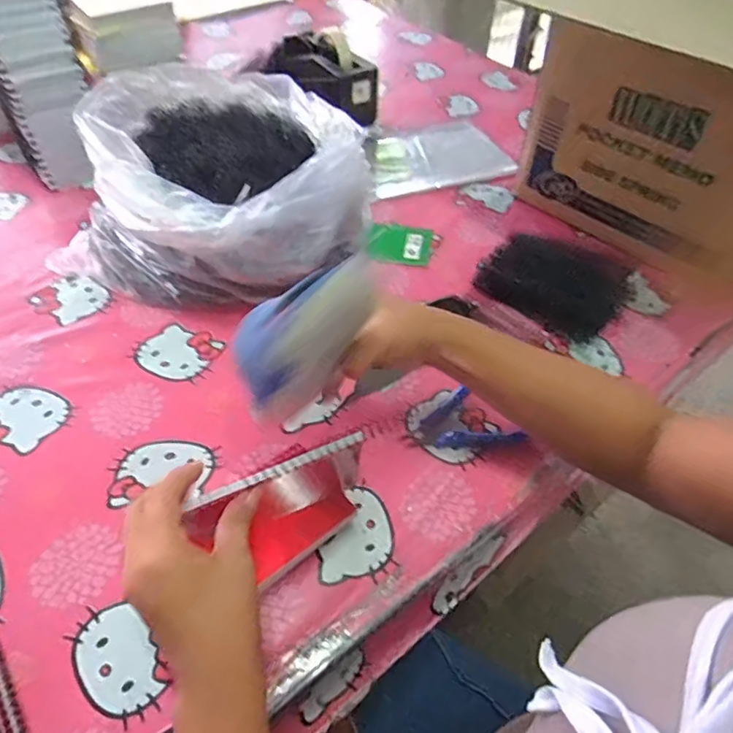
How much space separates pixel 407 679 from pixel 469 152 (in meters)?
0.738

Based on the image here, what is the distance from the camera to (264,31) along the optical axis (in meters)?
1.215

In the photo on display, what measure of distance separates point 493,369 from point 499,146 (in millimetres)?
606

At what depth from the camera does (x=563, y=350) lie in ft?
1.998

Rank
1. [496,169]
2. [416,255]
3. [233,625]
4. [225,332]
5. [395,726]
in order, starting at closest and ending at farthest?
1. [233,625]
2. [395,726]
3. [225,332]
4. [416,255]
5. [496,169]

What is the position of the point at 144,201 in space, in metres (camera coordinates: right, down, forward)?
(-0.212, -0.158, 0.538)

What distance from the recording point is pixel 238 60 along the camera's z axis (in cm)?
111.2

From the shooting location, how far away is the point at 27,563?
17.53 inches

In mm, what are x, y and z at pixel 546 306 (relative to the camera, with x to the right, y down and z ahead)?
(206, -68, 642)

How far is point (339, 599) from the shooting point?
1.416 ft

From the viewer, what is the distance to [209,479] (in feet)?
1.624

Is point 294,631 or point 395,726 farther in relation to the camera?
point 395,726

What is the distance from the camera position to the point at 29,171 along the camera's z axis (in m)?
0.814

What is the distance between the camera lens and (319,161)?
57.4 centimetres

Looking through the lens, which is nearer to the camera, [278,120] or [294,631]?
[294,631]

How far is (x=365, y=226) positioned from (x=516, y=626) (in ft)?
2.907

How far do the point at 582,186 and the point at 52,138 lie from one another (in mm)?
684

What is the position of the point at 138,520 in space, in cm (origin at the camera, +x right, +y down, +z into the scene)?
(-12.7, 8.6, 31.3)

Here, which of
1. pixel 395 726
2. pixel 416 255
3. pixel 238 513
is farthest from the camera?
pixel 416 255

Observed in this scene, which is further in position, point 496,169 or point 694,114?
point 496,169

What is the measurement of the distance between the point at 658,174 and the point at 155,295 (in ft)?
1.922

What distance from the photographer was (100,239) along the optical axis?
0.664 meters

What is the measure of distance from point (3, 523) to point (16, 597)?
0.068 m
